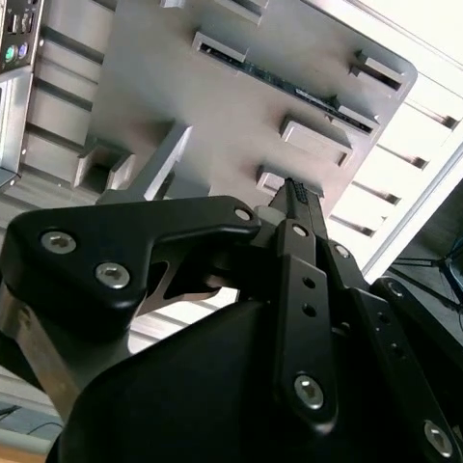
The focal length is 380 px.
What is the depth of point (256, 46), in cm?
27.6
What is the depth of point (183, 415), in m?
0.06
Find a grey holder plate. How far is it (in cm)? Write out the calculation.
Location: (281, 91)
Edge pixels: (106, 56), (380, 131)
Span in the image = √((380 - 106)² + (131 - 56)²) = 284 px
Actual span ≈ 21.2 cm
Distance = focal length · actual span / span in the image = 380 · 21.2 / 284 = 28.4 cm
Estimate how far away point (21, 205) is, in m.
0.36
